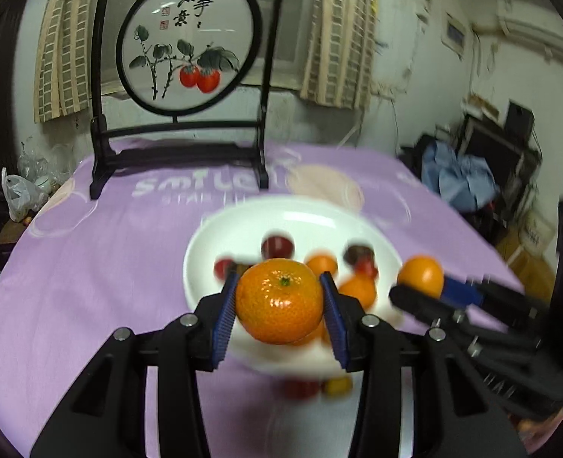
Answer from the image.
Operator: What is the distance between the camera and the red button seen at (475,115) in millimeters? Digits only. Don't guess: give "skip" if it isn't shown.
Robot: skip
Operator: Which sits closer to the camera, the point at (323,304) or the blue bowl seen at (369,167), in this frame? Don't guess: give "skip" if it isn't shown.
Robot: skip
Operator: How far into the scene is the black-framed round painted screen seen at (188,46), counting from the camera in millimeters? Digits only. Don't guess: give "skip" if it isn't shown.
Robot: 279
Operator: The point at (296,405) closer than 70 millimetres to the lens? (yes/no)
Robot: No
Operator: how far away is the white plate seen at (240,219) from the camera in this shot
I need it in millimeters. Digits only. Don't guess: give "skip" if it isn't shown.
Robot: 311
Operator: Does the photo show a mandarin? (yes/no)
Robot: Yes
